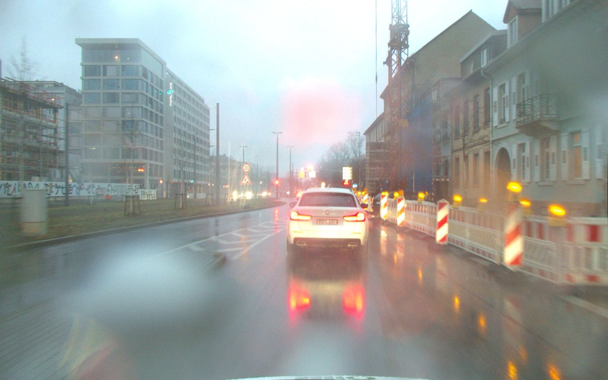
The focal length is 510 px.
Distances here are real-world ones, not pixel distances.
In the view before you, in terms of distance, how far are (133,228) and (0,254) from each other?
6298mm

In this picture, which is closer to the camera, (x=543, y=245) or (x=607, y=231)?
(x=607, y=231)

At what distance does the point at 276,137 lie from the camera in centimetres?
3381

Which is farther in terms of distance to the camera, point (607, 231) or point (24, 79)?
point (24, 79)

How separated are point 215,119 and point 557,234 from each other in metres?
27.6

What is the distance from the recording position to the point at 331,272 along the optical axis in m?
10.3

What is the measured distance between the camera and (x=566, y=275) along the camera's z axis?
790 cm

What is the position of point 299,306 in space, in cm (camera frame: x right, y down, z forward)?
(-20, 226, 1014)

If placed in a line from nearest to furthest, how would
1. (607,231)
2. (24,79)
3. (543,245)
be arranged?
(607,231)
(543,245)
(24,79)

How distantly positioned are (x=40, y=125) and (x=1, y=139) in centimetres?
6713

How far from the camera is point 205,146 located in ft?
109

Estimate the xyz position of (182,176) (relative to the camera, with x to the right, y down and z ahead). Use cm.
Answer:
(-899, -71, 3621)

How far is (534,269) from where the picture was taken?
837cm

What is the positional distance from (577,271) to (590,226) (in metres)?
0.68

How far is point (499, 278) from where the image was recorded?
866cm

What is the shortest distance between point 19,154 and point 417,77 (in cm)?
4493

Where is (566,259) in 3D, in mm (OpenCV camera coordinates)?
(3999, 1068, 7945)

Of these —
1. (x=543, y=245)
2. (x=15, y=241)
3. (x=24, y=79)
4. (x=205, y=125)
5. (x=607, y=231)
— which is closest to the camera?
(x=607, y=231)

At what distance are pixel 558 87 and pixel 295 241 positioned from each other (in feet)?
59.3

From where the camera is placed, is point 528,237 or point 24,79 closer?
point 528,237

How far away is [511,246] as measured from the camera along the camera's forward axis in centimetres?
869

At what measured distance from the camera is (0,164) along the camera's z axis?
72.9 meters

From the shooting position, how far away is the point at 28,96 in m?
16.5
